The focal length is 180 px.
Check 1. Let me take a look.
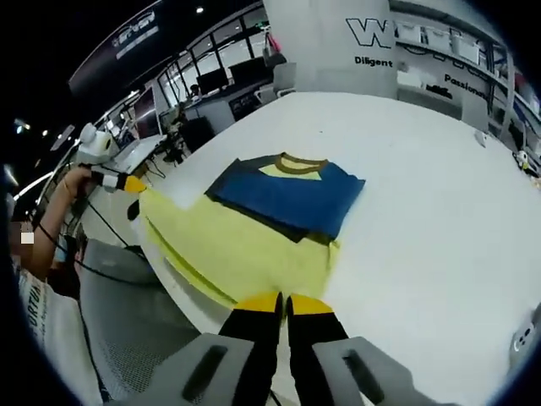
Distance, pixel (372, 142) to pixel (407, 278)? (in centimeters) Roughly 38.1 centimetres.
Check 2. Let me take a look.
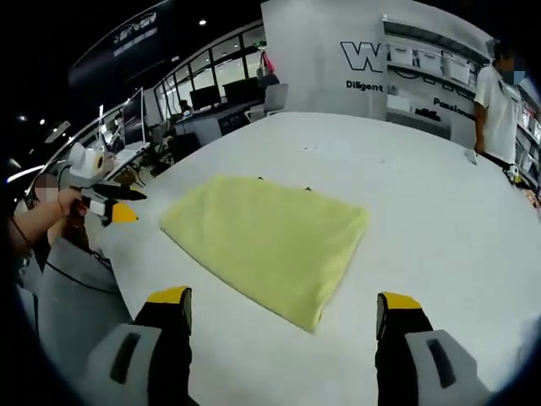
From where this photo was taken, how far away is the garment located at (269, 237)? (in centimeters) Roughly 26.9 centimetres.
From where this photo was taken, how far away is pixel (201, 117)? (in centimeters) Roughly 196.5 centimetres.
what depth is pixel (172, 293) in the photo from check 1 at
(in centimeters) Roughly 26.8 centimetres.
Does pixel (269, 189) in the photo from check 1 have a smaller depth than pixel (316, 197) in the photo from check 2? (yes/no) No.
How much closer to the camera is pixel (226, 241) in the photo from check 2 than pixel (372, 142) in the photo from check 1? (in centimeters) 15.5 centimetres.
